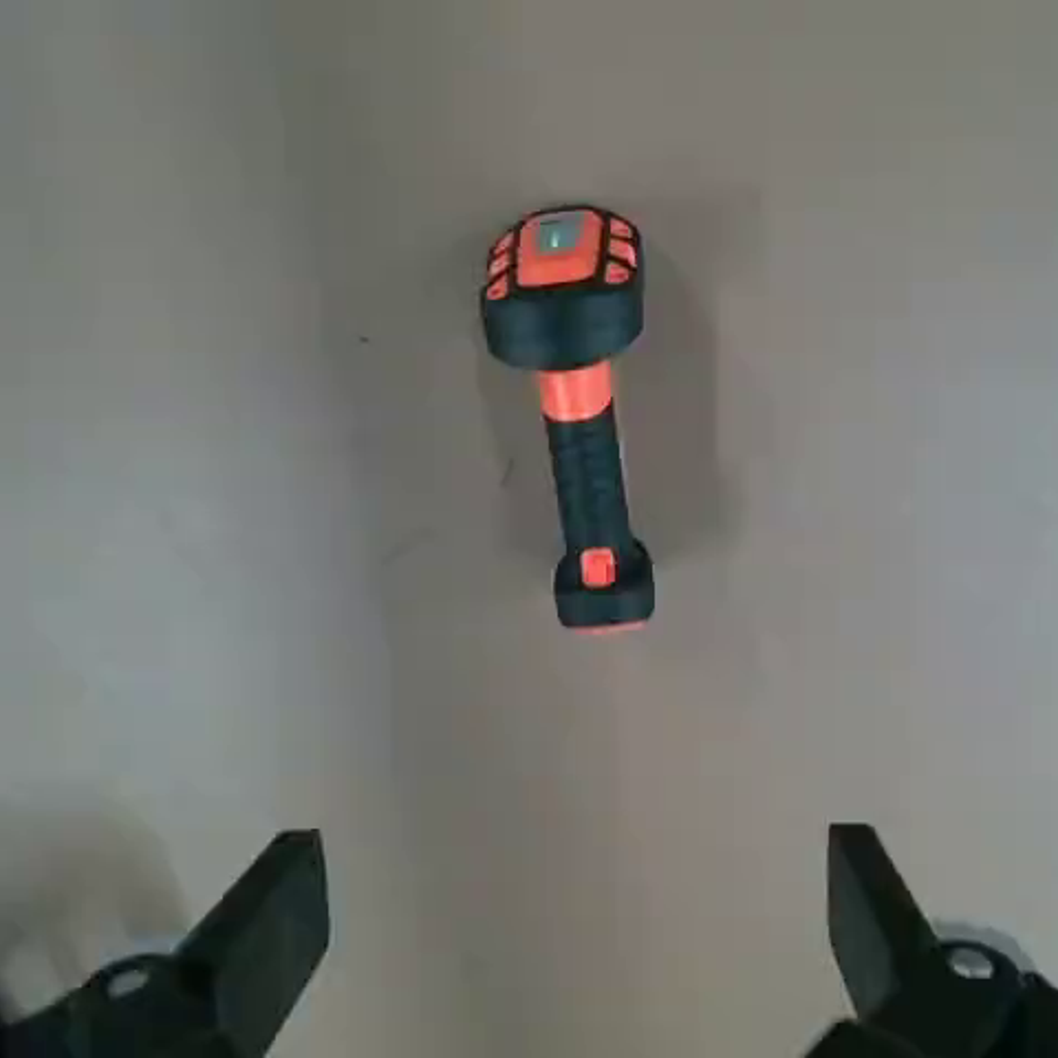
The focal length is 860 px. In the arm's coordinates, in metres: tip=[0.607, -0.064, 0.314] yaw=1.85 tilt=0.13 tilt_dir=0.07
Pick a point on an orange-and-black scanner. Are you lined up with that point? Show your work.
Orange-and-black scanner: pixel (563, 296)
Going straight down, the gripper lands at: (628, 519)
Error right in the picture ≈ -0.023 m
Error up in the picture ≈ 0.100 m
Picture right, in the arm's axes = (cos(yaw), sin(yaw)) = (cos(1.85), sin(1.85)) = (-0.276, 0.961)
Picture up, in the arm's axes = (-sin(yaw), cos(yaw)) = (-0.961, -0.276)
Move = error right × picture right + error up × picture up = -0.023 × (-0.276, 0.961) + 0.100 × (-0.961, -0.276) = (-0.090, -0.050) m
New position = tip + move = (0.607, -0.064) + (-0.090, -0.050) = (0.517, -0.114) m
Length of the move = √((-0.090)² + (-0.050)²) = 0.103 m
Lined up (within 0.02 m)? 0.103 ≥ 0.02, so no
